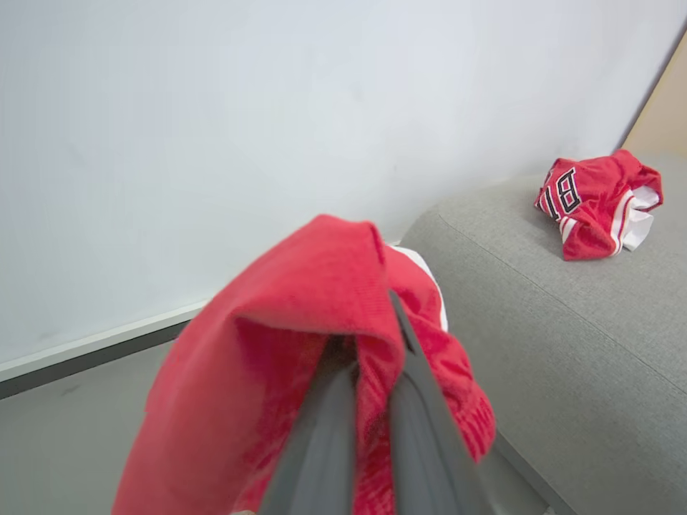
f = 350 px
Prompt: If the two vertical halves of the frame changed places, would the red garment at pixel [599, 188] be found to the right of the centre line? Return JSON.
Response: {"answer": "no"}

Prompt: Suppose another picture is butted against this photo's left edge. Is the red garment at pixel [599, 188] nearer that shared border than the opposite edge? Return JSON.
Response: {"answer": "no"}

